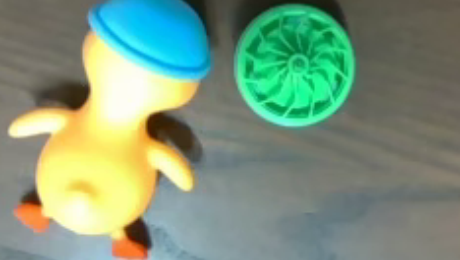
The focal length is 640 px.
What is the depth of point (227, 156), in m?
0.30
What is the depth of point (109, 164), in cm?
25.5
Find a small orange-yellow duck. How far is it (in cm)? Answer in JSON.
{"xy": [105, 162], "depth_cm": 25.4}
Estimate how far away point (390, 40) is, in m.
0.30
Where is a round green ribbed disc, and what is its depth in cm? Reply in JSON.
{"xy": [297, 56], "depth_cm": 27.0}
